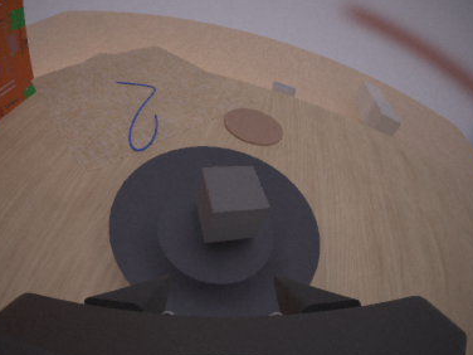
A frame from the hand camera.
Q1. The plate @ 199,267: still ahead of the fingertips after they advance 4 cm in the direction they face?
A1. Yes

Q2. Say whether the block @ 230,203 is less than 20 cm from the pincer tips.
A2. Yes

Q3. What two moves in the plane normal to the approach direction would put the TCP in line with the coaster @ 253,126?
A3. 4.6 cm to the right and 10.3 cm up

Q4. For the fingertips, which is closer: the surface at 355,180 or the surface at 292,217?
A4. The surface at 292,217

Q5. Should the end effector go left or right so it's aligned with the plate @ 199,267?
A5. Left

Q6. Is the surface at 96,252 positioned to the left or right of the gripper in this frame?
A6. Left

